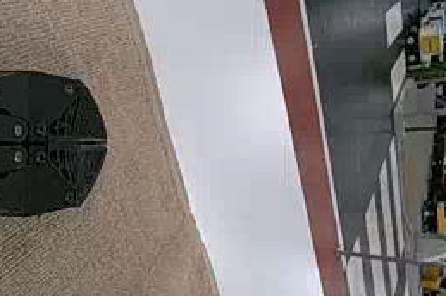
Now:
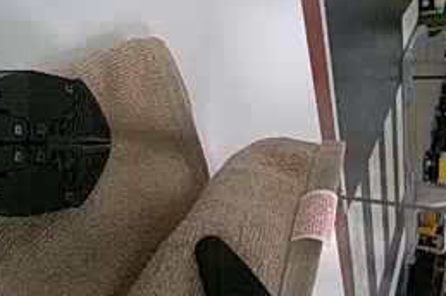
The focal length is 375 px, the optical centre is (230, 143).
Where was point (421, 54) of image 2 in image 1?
[411, 106]
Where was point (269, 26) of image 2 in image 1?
[245, 121]
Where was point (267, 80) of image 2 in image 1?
[245, 172]
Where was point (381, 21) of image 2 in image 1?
[370, 76]
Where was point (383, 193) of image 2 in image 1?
[382, 247]
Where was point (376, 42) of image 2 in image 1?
[366, 96]
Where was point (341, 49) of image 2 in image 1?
[333, 104]
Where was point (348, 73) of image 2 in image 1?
[340, 127]
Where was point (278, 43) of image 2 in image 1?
[254, 136]
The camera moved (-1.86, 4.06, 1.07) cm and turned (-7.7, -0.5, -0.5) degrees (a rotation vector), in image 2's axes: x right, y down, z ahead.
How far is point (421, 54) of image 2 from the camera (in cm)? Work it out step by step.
In image 1: (411, 106)
Lens distortion: small
With the camera's turn undone = (411, 106) rotated by (7.7, 0.5, 0.5) degrees = (420, 55)
Disparity in x = 420 - 421 = -1 px, too small to triangulate
Depth by eye ~ 655.4 cm
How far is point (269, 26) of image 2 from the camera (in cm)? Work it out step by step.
In image 1: (245, 121)
Lens distortion: small
With the camera's turn undone = (245, 121) rotated by (7.7, 0.5, 0.5) degrees = (249, 70)
Disparity in y = 70 - 26 = 44 px
Pixels from centre = 70 - 143 = -73 px
Depth = (focal length * move down - pixels from centre * move ahead) / disparity = (375 * 4.06 - (-73) * 1.07) / 44 = (1522.5 - (-78.11)) / 44 = 1600.61 / 44 = 36.4 cm
